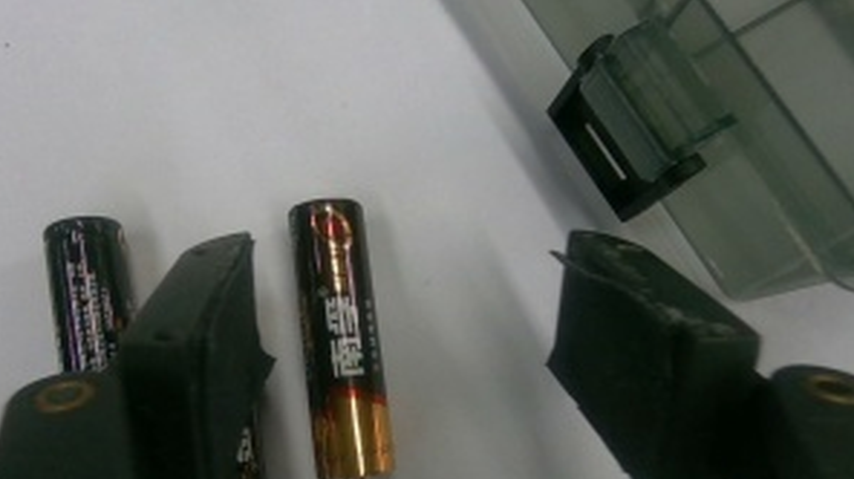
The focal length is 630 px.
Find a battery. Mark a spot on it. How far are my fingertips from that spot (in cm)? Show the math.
Where the fingertips would meet: at (412, 330), depth ~ 11.2 cm
Battery: at (344, 373), depth ~ 11.0 cm
Ahead = object depth - fingertip depth = 11.0 - 11.2 = -0.2 cm
Right of the fingertips ~ -1.2 cm
Down from the fingertips ~ 0.7 cm
Distance = sqrt(ahead**2 + right**2 + down**2) = sqrt((-0.2)**2 + (-1.2)**2 + 0.7**2) = 1.4 cm
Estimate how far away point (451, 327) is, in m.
0.121
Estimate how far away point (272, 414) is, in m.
0.119
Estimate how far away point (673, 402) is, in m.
0.070
